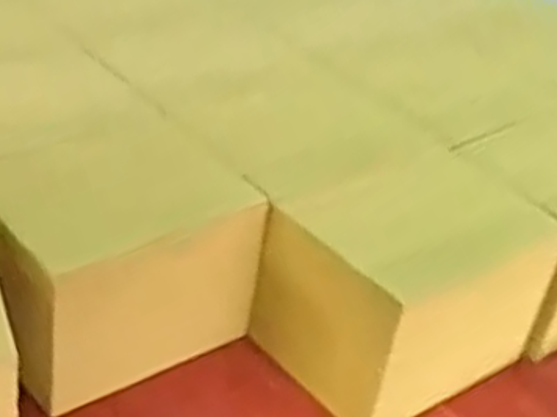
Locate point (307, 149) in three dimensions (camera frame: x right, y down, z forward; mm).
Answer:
(22, -46, 809)

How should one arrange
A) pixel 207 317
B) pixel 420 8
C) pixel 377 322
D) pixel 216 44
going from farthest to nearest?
pixel 420 8
pixel 216 44
pixel 207 317
pixel 377 322

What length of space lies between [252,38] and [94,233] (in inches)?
11.69

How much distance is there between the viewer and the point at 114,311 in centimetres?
65.0

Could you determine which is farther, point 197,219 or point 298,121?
point 298,121

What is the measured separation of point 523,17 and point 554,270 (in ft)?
1.115

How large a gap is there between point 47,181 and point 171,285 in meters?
0.103

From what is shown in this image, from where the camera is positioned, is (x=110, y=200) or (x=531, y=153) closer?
(x=110, y=200)

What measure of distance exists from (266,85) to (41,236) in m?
0.283

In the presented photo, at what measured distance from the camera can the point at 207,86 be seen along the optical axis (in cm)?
82.0

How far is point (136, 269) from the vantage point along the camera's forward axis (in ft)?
2.082

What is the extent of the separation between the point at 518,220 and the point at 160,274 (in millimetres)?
243

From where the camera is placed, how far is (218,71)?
83.1 centimetres

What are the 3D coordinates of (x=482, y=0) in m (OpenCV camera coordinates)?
(0.189, -0.195, 0.988)

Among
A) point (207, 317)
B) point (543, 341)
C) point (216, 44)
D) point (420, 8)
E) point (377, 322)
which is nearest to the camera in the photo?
point (377, 322)

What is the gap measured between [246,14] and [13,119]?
27.0cm

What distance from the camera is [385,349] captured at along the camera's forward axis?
62.1cm

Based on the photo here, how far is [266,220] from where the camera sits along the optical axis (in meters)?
0.664

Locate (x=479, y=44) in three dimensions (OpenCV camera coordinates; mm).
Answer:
(174, -144, 926)

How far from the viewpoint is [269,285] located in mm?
685

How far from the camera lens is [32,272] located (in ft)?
1.845

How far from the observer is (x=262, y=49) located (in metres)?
0.849

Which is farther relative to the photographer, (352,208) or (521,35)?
(521,35)
